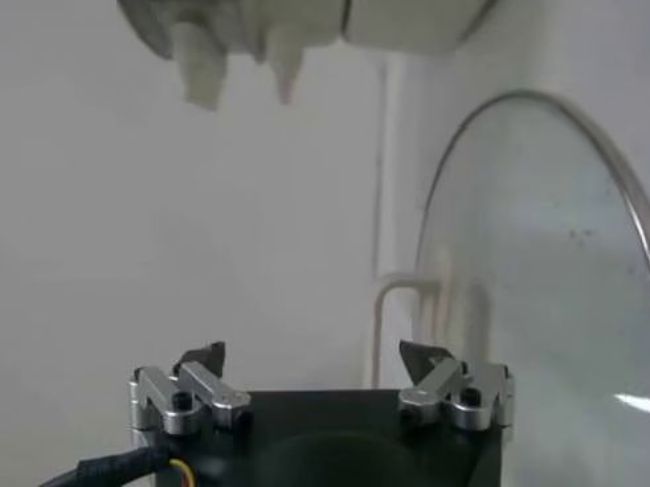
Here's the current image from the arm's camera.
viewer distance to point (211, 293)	65.5cm
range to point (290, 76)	27.7cm
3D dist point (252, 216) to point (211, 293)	13.4cm
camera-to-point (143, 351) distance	66.3cm
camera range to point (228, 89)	61.4cm
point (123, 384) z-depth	66.9cm
